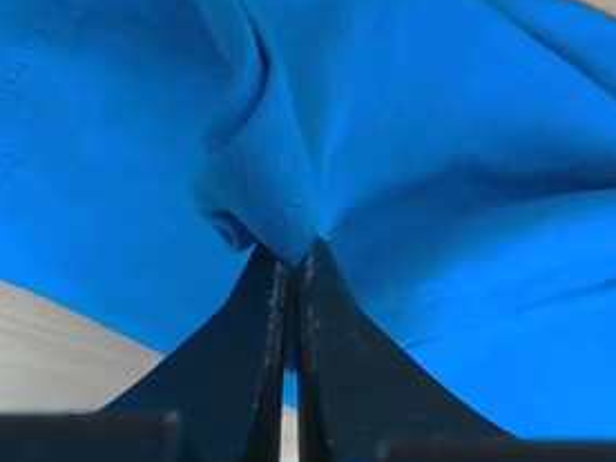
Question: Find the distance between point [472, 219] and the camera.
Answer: 26.6 cm

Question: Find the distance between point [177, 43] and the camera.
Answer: 20.6 cm

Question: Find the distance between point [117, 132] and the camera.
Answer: 21.4 cm

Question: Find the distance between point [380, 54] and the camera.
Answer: 22.5 cm

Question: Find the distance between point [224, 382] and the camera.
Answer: 8.7 cm

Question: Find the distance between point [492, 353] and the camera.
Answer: 30.4 cm

